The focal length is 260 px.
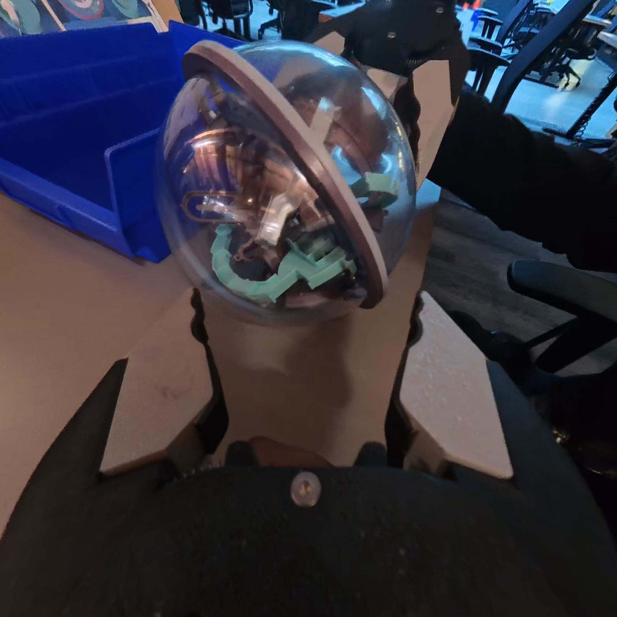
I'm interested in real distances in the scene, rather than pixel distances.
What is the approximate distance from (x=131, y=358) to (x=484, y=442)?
0.103m

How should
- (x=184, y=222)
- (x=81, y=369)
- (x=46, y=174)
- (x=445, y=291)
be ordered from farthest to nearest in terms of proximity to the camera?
(x=445, y=291)
(x=46, y=174)
(x=81, y=369)
(x=184, y=222)

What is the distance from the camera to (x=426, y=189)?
36.5cm

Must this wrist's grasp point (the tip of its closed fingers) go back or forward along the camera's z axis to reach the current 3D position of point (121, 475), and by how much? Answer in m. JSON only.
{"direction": "back", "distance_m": 0.097}

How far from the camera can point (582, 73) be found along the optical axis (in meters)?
4.820

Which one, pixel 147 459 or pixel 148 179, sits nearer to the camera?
pixel 147 459

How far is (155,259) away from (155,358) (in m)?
0.179

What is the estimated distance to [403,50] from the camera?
18.6cm

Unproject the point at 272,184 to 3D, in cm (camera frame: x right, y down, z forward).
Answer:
(-1.4, -4.9, 10.3)

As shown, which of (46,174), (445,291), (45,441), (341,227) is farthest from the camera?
(445,291)

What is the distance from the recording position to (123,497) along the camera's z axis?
5.2 cm

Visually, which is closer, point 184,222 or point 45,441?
point 184,222

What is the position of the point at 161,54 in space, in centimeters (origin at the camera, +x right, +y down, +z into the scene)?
(-19.1, -33.1, 33.7)

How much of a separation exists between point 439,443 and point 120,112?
1.510 ft

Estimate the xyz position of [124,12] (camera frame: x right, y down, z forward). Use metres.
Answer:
(-0.233, -0.375, 0.328)

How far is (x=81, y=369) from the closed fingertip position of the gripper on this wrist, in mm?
166

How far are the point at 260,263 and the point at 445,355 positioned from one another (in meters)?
0.082

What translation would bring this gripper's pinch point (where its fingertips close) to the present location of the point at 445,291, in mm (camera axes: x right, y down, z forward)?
(700, -71, 1166)

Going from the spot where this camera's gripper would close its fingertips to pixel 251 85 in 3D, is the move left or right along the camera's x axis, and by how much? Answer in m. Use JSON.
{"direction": "left", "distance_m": 0.019}

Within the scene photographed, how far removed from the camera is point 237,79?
0.301 ft

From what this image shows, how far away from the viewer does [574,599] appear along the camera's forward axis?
4.1cm

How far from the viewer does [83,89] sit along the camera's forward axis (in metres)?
0.282

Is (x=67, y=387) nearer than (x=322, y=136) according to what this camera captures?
No

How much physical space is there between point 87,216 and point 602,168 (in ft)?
1.646

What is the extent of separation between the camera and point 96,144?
0.312m

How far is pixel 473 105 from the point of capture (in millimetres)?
265

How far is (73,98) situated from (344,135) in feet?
1.152
